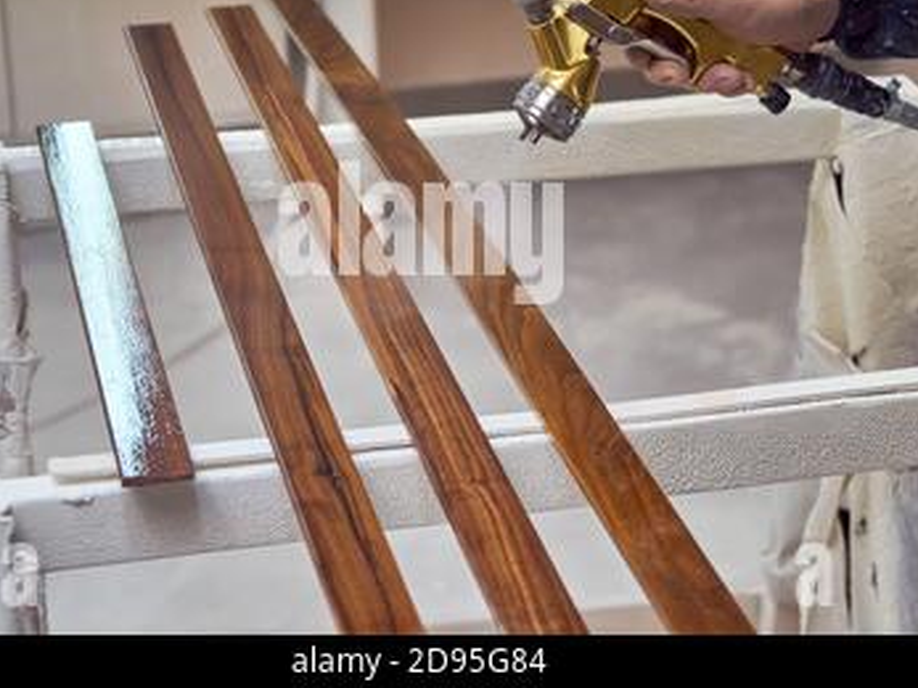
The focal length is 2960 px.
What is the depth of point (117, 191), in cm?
205.3
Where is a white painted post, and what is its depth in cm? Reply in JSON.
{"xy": [869, 337], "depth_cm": 217.7}
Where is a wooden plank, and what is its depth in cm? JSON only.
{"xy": [525, 342], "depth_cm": 172.6}
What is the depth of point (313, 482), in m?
1.599
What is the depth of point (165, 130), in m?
2.009
